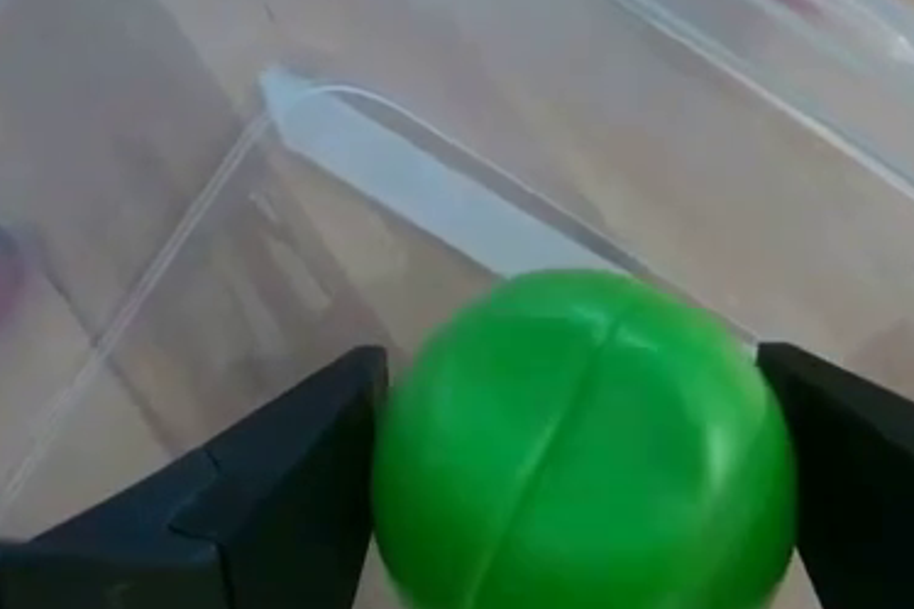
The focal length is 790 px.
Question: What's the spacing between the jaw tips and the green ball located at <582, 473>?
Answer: about 3.3 centimeters

